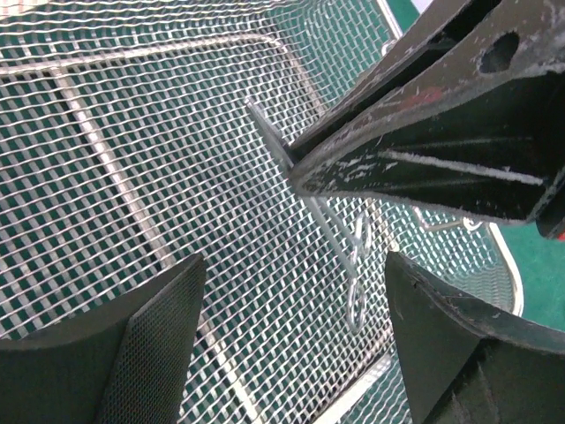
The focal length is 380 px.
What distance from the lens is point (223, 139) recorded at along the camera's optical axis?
0.21 m

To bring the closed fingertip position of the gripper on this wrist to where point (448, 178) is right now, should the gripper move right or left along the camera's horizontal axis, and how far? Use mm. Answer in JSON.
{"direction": "right", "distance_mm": 51}

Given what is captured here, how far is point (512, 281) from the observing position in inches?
9.27

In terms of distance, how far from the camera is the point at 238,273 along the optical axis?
0.631 ft

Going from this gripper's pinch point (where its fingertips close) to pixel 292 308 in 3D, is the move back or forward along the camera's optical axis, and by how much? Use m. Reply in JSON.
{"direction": "forward", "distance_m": 0.059}

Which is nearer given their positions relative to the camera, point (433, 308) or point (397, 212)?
point (433, 308)

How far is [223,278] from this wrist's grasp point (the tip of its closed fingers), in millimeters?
54

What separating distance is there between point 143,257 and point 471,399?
136mm

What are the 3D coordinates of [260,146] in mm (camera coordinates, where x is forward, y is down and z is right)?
(223, -38, -12)

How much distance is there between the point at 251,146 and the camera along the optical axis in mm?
223

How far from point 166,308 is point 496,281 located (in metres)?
0.22

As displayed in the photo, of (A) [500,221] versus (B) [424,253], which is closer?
(A) [500,221]

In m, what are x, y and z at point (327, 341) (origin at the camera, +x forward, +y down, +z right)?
(0.215, 0.073, 0.025)

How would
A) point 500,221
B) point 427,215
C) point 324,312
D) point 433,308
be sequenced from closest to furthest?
1. point 433,308
2. point 500,221
3. point 324,312
4. point 427,215

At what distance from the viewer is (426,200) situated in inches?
5.07

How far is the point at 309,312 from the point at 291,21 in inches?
7.71

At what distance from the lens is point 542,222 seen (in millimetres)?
116

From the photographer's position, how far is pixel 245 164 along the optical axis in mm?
215

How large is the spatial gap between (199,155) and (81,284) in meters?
0.08

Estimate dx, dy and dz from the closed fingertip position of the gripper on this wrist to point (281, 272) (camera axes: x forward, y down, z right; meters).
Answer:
(0.061, 0.014, -0.006)

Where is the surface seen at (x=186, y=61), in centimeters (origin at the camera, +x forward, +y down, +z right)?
(21.2, -8.3, -5.3)

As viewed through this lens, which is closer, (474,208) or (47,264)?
(474,208)

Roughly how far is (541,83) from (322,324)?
0.528 feet

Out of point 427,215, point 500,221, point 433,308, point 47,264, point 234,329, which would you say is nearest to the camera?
point 433,308

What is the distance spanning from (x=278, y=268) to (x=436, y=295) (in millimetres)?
120

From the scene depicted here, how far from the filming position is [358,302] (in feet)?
0.78

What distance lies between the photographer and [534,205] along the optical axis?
0.11 meters
